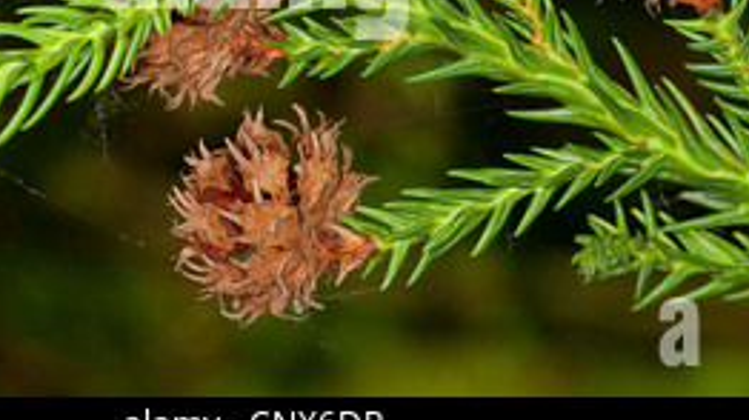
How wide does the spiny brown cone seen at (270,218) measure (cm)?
Somewhere near 2.0 centimetres.

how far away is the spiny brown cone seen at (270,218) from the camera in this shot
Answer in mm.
190 millimetres, roughly.

